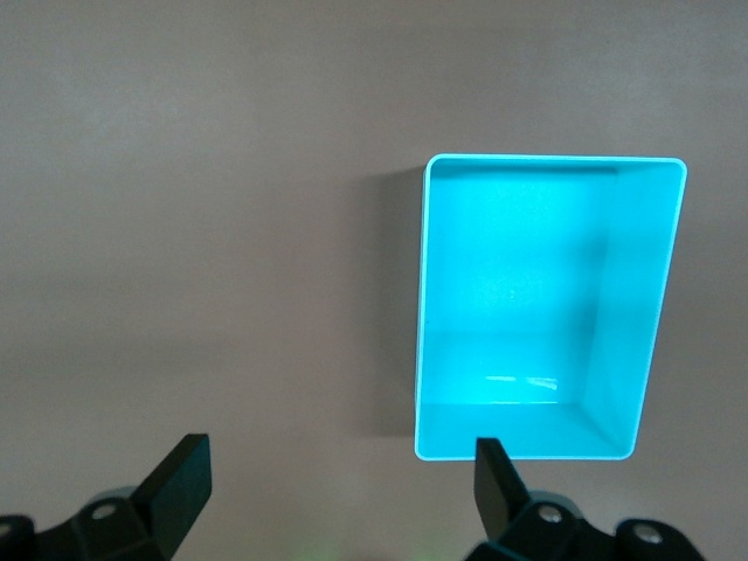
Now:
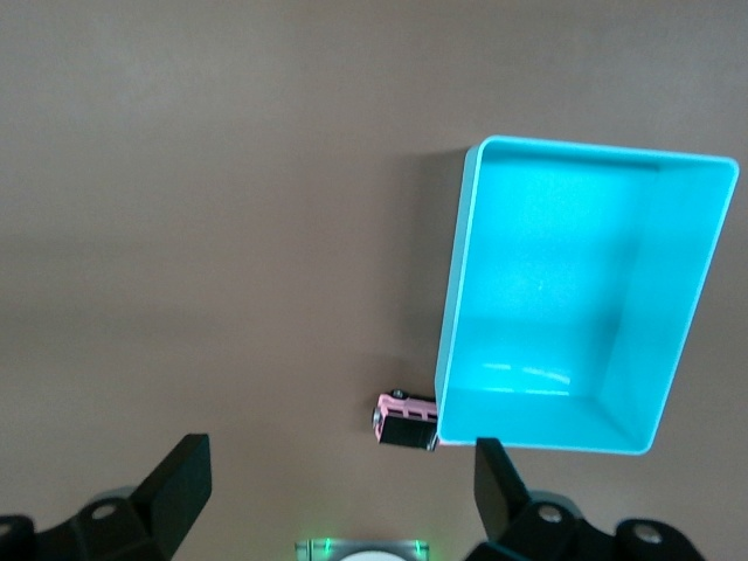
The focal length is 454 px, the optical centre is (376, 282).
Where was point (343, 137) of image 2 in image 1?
[302, 164]
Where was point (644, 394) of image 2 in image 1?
[623, 396]
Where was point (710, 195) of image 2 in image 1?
[663, 194]
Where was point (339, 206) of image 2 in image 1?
[304, 231]
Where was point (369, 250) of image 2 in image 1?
[338, 272]
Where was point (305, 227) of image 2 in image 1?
[273, 254]
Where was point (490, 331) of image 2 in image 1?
[466, 343]
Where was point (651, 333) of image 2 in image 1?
[624, 334]
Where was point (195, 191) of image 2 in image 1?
[163, 227]
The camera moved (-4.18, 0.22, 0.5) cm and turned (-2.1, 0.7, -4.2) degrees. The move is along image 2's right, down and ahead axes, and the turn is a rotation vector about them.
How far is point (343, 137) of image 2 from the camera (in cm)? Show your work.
Same point in image 1: (302, 164)
Lens distortion: small
With the camera's turn undone = (302, 164) rotated by (2.1, -0.7, 4.2) degrees = (305, 140)
Parallax in x = 305 - 343 = -38 px
Pixels from centre = 305 - 376 = -71 px
Depth = (focal length * move right - pixels from centre * move ahead) / parallax = (454 * (-4.18) - (-71) * 0.5) / (-38) = (-1897.72 - (-35.5)) / (-38) = -1862.22 / (-38) = 49.0 cm
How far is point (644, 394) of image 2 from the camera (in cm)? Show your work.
Same point in image 1: (623, 396)
Lens distortion: small
With the camera's turn undone = (623, 396) rotated by (2.1, -0.7, 4.2) degrees = (605, 395)
Parallax in x = 605 - 644 = -39 px
Pixels from centre = 605 - 376 = 229 px
Depth = (focal length * move right - pixels from centre * move ahead) / parallax = (454 * (-4.18) - 229 * 0.5) / (-39) = (-1897.72 - 114.5) / (-39) = -2012.22 / (-39) = 51.6 cm
